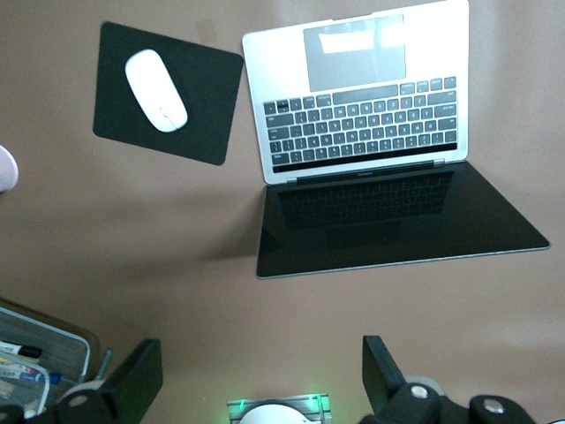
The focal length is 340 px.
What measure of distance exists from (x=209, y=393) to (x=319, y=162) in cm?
48.7

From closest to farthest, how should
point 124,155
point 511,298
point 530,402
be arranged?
point 124,155 → point 511,298 → point 530,402

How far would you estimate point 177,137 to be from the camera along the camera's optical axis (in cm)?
51.7

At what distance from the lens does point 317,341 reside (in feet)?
2.000

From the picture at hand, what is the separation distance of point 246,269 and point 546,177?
0.486 meters

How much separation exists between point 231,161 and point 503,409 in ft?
1.559

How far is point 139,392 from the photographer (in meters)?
0.128

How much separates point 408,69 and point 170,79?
33.2 cm

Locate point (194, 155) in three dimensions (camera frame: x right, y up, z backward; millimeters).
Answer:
(-139, 93, -524)

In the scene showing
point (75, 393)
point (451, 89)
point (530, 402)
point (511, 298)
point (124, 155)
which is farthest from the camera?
point (530, 402)

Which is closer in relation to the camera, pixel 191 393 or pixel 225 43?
pixel 225 43

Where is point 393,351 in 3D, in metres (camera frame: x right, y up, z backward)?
(0.193, -0.242, -0.608)

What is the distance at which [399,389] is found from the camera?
0.354ft

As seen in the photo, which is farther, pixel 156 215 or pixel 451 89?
pixel 156 215

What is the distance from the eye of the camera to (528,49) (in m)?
0.462

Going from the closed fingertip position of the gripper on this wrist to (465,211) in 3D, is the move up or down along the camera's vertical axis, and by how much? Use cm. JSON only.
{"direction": "up", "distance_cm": 6.7}

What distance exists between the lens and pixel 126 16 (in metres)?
0.473

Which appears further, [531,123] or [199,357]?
[199,357]

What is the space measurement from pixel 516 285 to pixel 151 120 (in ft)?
2.077

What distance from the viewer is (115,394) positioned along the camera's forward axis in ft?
0.372

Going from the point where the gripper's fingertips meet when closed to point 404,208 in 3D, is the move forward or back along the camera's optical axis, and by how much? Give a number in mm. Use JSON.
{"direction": "forward", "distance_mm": 259}

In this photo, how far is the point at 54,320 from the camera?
2.033ft

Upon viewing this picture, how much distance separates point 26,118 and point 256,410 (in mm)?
632

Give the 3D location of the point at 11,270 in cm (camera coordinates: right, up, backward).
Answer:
(-48.3, -9.7, -59.8)

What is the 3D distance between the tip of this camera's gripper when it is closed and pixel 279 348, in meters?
0.487

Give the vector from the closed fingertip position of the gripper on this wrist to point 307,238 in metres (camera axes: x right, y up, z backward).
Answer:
(0.037, 0.036, -0.238)

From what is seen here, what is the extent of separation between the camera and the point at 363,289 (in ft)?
1.892
